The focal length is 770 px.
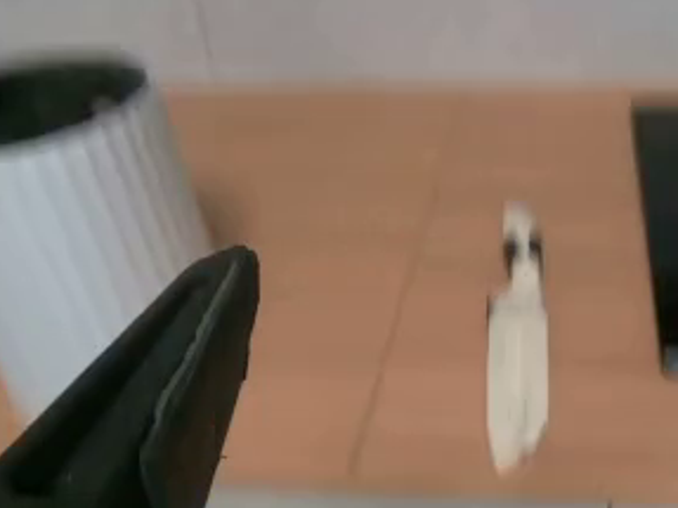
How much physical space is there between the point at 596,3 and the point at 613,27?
0.033 meters

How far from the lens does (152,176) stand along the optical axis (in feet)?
1.706

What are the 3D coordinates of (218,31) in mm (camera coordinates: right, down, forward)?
(-132, -254, 940)

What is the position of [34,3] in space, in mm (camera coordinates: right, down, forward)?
(-337, -284, 975)

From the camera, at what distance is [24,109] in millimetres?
548

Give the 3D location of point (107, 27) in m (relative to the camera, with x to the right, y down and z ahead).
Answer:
(-0.259, -0.261, 0.972)

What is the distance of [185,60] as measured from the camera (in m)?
0.975

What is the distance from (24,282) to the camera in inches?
19.24

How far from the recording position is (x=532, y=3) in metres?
0.824

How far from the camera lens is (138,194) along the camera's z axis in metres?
0.513

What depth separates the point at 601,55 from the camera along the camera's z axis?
83.5cm

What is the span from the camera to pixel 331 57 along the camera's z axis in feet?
3.027

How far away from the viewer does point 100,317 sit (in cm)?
51.2
